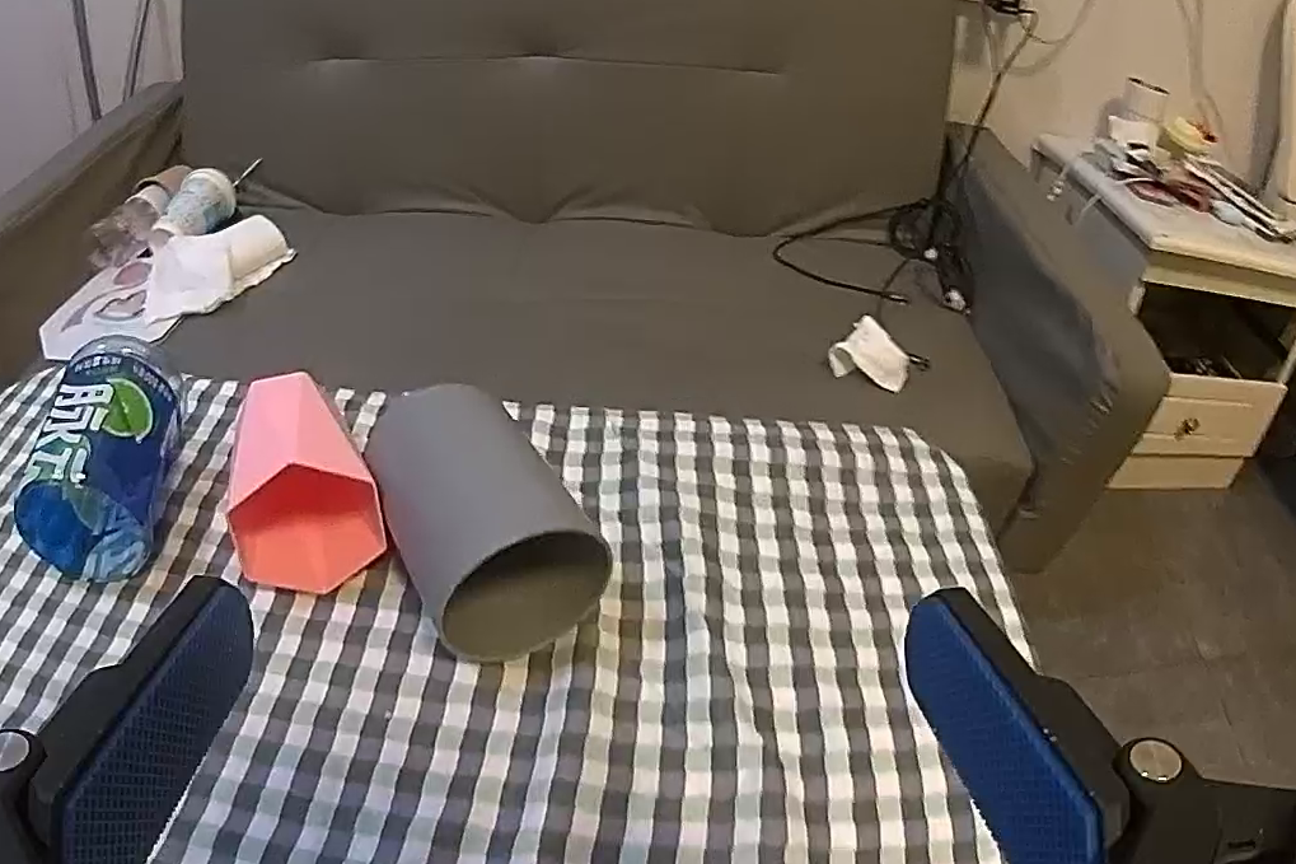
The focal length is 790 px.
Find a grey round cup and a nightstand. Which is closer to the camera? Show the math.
Grey round cup: at (453, 495), depth ≈ 27.9 cm
Nightstand: at (1208, 420), depth ≈ 98.1 cm
Comparison: 27.9 < 98.1
Closer: grey round cup
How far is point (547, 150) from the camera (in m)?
1.07
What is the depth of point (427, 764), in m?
0.25
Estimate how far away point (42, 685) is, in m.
0.25
